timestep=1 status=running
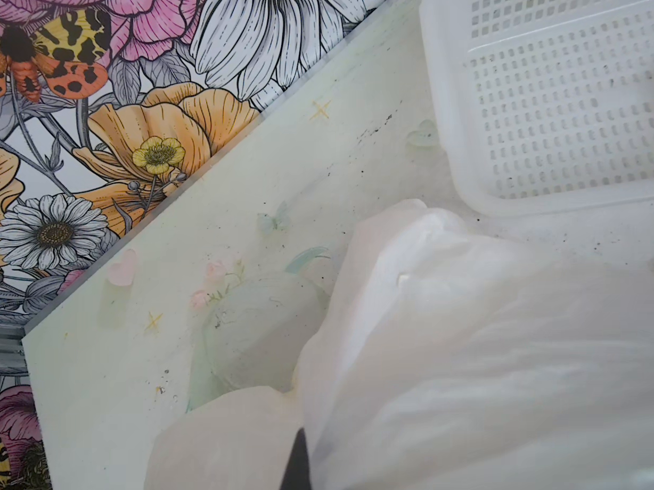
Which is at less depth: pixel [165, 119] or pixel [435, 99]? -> Pixel [435, 99]
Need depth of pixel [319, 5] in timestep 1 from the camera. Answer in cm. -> 45.0 cm
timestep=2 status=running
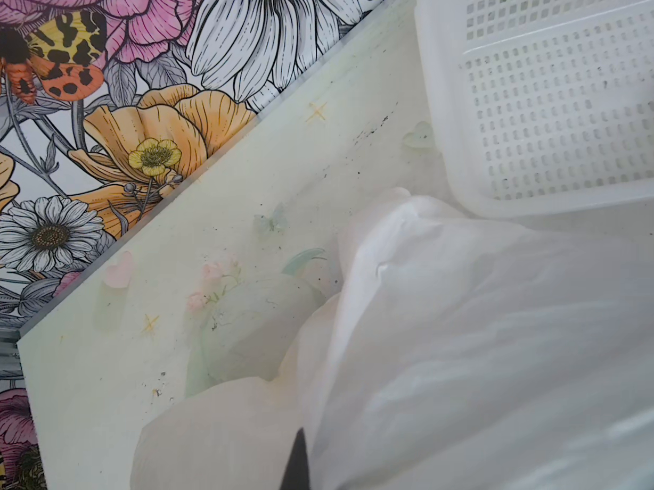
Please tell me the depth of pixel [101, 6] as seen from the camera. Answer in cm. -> 32.7 cm
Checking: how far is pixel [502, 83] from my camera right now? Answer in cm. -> 39.4 cm
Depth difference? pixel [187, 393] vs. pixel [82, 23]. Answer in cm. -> 8.0 cm
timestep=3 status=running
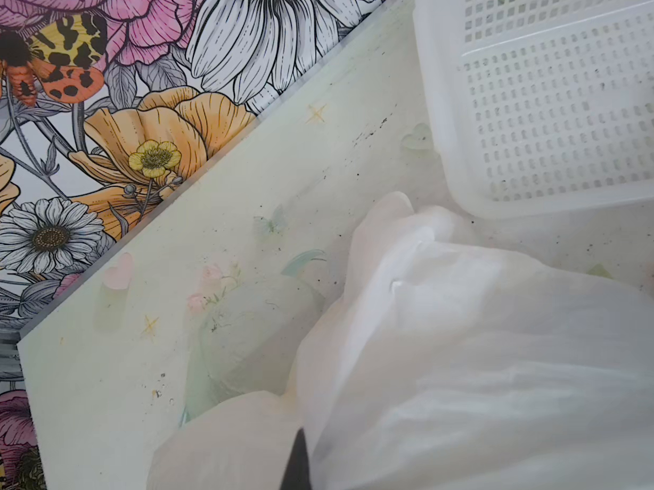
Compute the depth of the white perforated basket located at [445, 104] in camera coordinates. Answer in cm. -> 30.3 cm
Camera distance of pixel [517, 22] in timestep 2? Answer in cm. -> 39.0 cm
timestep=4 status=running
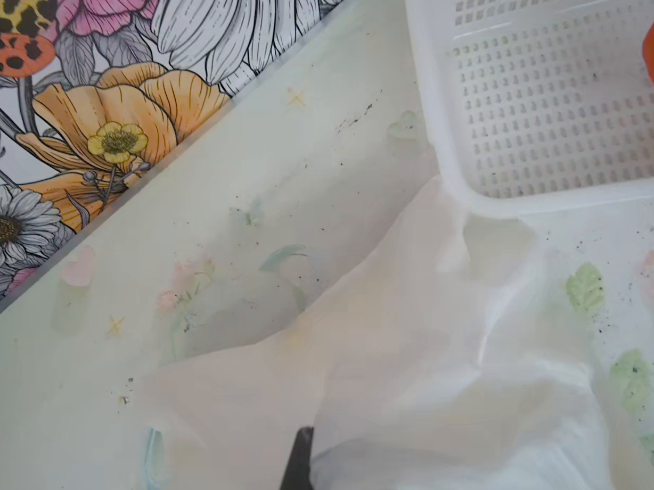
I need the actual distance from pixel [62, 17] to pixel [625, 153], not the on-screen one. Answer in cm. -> 51.2 cm
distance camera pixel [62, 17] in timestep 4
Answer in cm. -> 30.9 cm
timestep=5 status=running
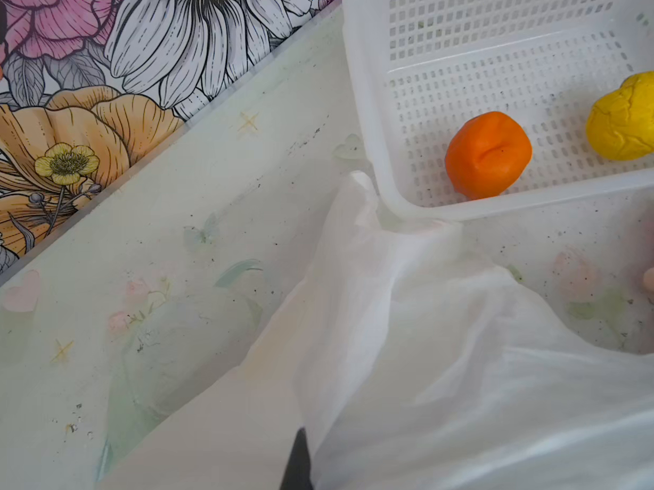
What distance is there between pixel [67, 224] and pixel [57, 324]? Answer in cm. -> 12.7 cm
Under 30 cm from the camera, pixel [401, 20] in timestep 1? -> No
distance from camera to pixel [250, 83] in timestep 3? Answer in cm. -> 47.4 cm
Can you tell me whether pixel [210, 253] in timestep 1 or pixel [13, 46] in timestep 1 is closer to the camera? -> Pixel [13, 46] in timestep 1
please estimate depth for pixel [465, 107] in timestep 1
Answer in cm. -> 39.7 cm
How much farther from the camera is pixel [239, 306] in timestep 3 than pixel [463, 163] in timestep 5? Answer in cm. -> 9.1 cm
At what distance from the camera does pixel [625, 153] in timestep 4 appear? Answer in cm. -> 32.8 cm
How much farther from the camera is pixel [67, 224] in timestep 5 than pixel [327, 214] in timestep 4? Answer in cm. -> 7.5 cm
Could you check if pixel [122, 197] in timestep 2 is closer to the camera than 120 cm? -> Yes
